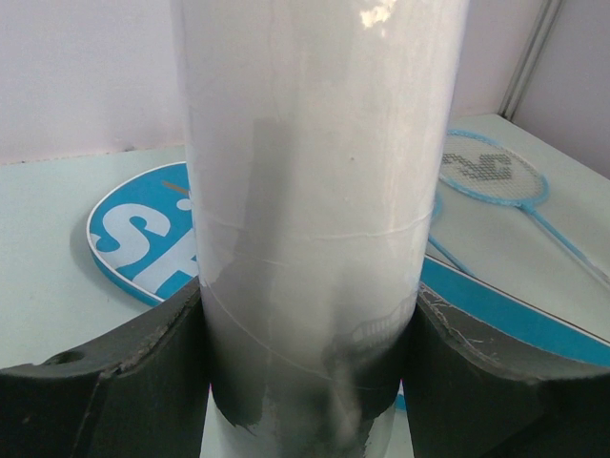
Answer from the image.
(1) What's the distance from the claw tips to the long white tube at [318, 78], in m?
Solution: 0.093 m.
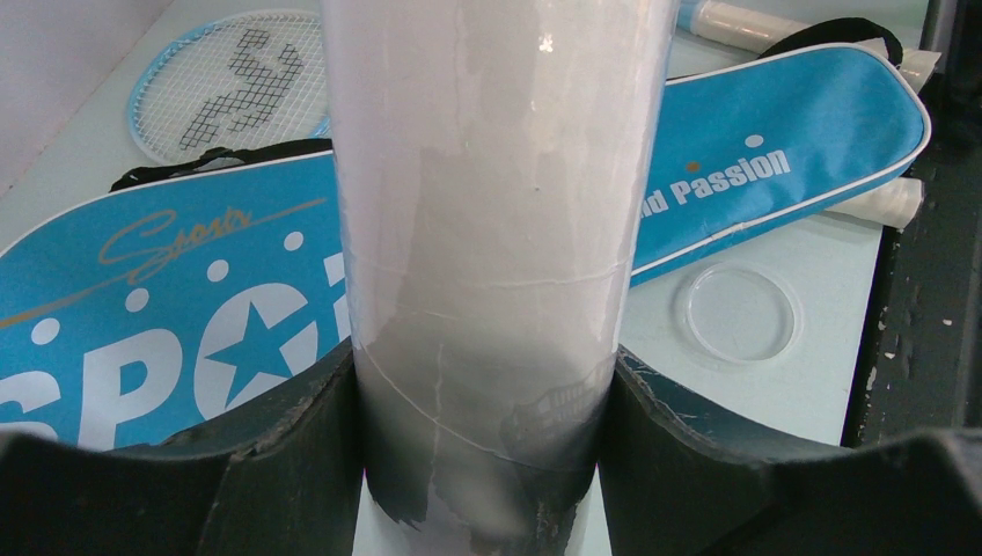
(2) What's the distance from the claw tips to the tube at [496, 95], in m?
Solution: 0.092 m.
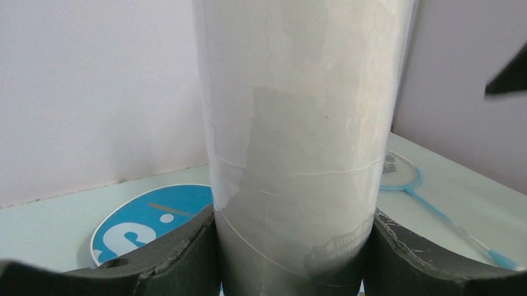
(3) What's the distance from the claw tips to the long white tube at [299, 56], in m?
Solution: 0.093 m.
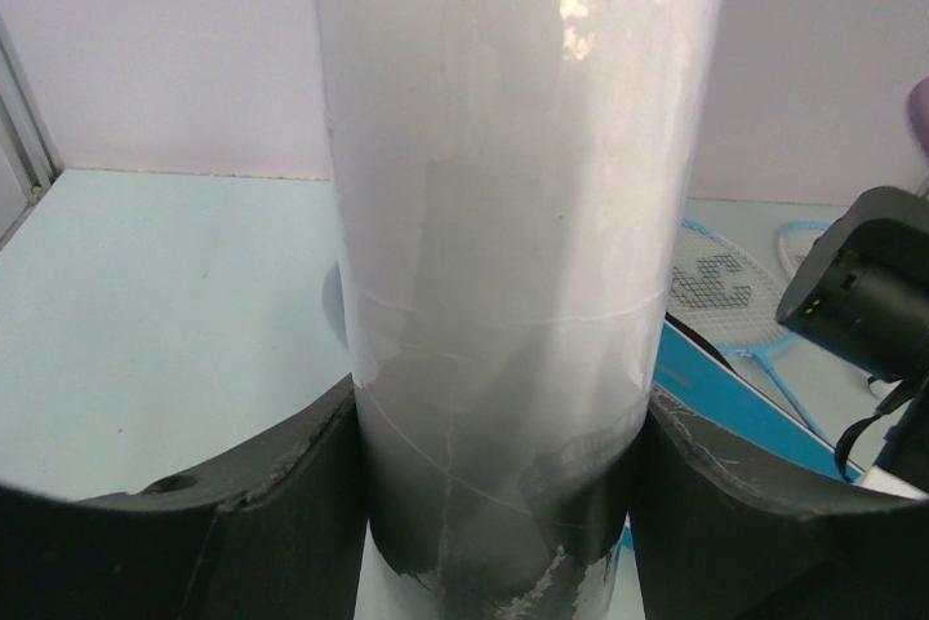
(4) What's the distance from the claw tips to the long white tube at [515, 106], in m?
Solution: 0.093 m.
